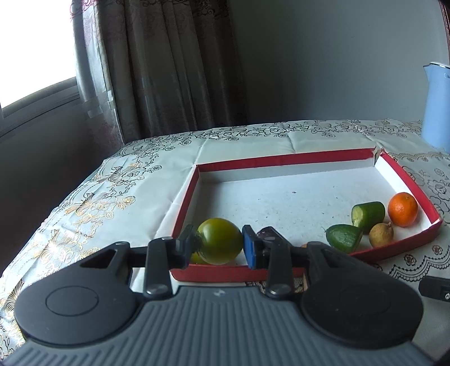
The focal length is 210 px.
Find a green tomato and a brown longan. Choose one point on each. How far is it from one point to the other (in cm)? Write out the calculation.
Green tomato: at (220, 240), depth ~ 13.3 cm
Brown longan: at (380, 233), depth ~ 16.3 cm
Gap in the image plane ~ 16.7 cm
Depth gap = 16.3 - 13.3 = 3.0 cm
Straight-line distance = sqrt(gap in the image plane**2 + depth gap**2) = sqrt(16.7**2 + 3.0**2) = 17.0 cm
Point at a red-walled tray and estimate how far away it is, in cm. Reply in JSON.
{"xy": [324, 158], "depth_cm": 30.8}
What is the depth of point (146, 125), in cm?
70.1
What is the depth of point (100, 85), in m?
0.573
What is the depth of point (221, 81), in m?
1.091
